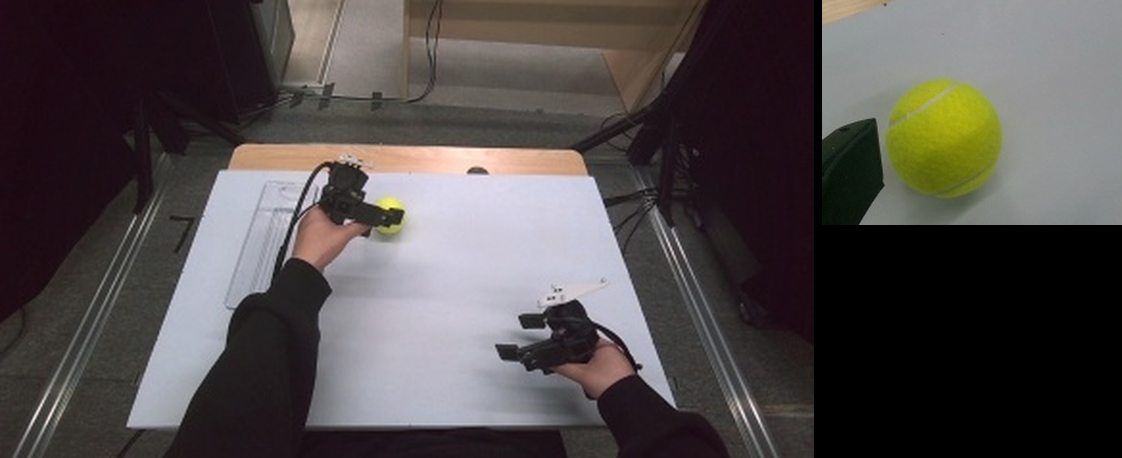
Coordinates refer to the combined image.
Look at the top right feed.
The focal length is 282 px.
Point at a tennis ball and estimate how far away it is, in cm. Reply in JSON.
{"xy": [944, 137], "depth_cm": 13.2}
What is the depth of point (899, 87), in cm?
21.2
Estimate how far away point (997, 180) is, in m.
0.197
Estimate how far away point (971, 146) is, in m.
0.137
